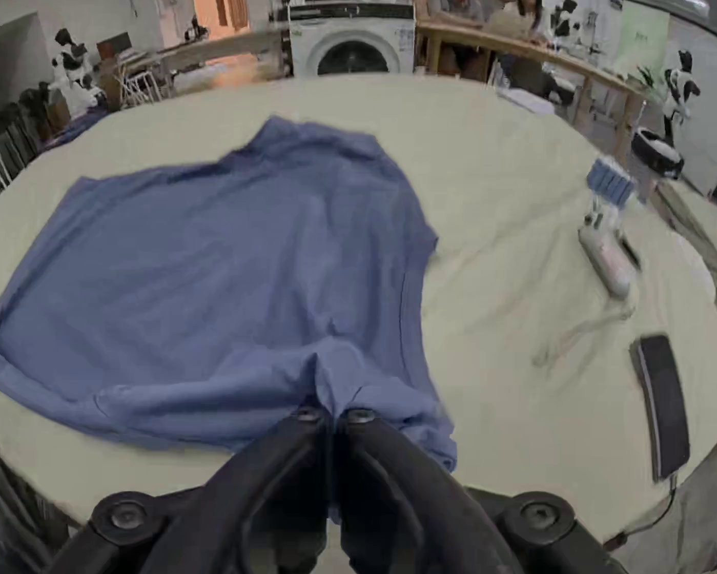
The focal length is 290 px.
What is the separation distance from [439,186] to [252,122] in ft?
1.376

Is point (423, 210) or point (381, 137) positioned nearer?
point (423, 210)

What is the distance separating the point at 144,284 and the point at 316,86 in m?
0.738

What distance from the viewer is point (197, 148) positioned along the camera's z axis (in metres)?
0.457

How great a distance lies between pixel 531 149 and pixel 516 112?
0.853 feet

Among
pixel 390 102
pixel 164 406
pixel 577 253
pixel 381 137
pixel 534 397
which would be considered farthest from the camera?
pixel 390 102

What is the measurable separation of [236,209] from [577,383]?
1.363ft

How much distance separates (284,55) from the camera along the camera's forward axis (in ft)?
4.107

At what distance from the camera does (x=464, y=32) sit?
0.966m

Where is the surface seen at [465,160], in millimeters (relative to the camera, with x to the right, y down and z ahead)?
(177, -201, 424)

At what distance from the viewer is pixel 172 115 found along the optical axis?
634 mm

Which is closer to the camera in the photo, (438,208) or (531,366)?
(531,366)

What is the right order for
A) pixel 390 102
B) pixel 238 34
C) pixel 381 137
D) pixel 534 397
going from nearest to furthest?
1. pixel 534 397
2. pixel 381 137
3. pixel 390 102
4. pixel 238 34

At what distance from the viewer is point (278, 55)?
121.3 cm

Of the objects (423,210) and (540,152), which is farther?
(540,152)

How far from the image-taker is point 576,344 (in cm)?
23.6

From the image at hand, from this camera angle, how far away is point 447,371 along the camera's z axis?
22.4 cm

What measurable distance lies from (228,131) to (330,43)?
3.212 ft

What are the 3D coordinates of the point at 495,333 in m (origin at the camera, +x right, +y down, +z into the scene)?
(0.124, 0.043, 0.245)

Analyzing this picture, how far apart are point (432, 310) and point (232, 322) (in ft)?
0.588

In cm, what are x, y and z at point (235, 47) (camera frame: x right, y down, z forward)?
(-59.9, -121.6, 104.9)

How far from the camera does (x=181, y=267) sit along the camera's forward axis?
0.909 ft

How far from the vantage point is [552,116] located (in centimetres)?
67.3
